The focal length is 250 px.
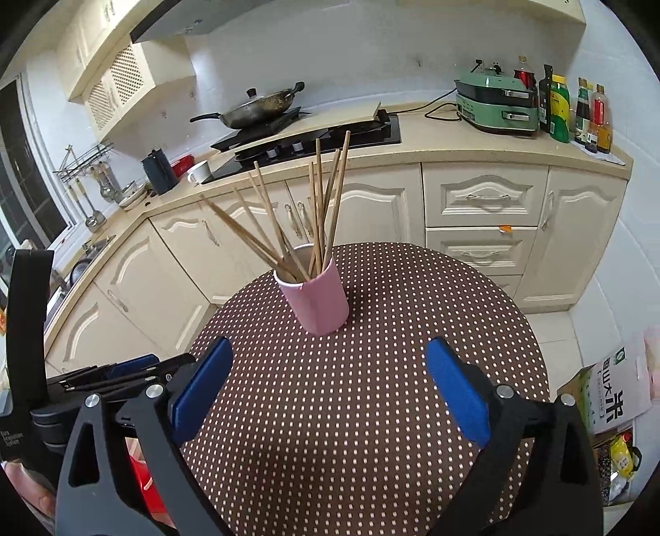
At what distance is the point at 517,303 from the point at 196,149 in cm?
191.1

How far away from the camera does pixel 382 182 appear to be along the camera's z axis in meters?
0.667

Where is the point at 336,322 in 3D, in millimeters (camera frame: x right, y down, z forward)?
(10, 76, 355)

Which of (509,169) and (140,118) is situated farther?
(140,118)

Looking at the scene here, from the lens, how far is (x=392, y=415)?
0.253 meters

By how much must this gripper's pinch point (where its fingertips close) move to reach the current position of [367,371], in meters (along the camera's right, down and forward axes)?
(0.047, 0.095, 0.176)

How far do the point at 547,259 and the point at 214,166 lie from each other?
1434 mm

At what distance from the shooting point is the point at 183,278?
1219 mm

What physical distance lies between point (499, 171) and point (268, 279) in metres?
0.647

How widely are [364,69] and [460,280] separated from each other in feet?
3.318

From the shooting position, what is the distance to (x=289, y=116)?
85.6 cm

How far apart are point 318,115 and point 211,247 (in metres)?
0.715

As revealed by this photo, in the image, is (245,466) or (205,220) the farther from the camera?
(205,220)

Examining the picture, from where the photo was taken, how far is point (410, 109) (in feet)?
2.865

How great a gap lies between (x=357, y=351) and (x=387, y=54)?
113.3 cm

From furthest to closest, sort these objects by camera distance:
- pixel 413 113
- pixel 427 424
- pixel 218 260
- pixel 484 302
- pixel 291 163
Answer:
pixel 218 260, pixel 413 113, pixel 291 163, pixel 484 302, pixel 427 424

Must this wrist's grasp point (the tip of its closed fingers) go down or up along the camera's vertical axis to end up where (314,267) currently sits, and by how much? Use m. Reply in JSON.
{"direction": "up", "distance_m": 0.038}

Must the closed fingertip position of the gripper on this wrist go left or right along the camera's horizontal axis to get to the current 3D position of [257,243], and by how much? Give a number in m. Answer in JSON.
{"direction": "left", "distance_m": 0.091}

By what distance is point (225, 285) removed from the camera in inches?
48.41

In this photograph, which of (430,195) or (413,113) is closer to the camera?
(430,195)

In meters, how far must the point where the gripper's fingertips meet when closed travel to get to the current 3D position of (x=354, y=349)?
0.219

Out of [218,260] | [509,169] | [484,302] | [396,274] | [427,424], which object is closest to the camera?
[427,424]

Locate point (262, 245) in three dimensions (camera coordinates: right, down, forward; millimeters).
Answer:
(-84, -29, 313)

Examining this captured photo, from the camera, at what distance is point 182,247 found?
3.552 ft

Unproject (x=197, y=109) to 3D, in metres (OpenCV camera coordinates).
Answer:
(-0.753, -0.906, 1.098)

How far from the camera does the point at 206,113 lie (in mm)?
1110

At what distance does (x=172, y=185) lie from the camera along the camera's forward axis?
1066 millimetres
